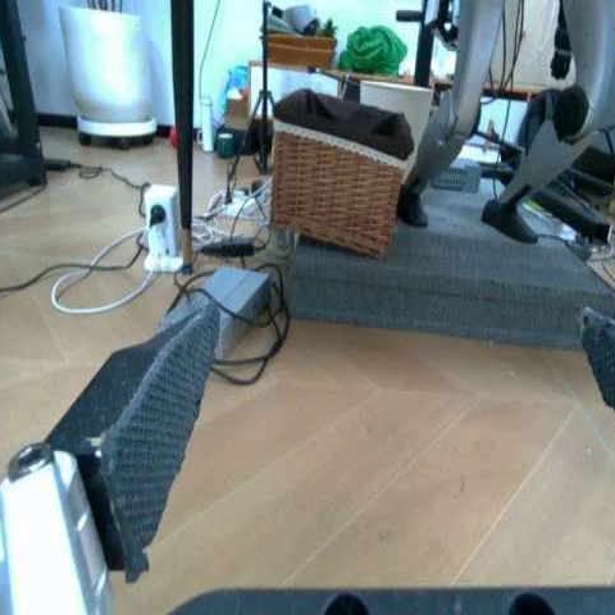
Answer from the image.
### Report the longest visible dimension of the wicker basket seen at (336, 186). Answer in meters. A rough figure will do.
around 0.28 meters

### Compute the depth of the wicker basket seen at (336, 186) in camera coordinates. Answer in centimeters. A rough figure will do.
Estimated at 95 centimeters.

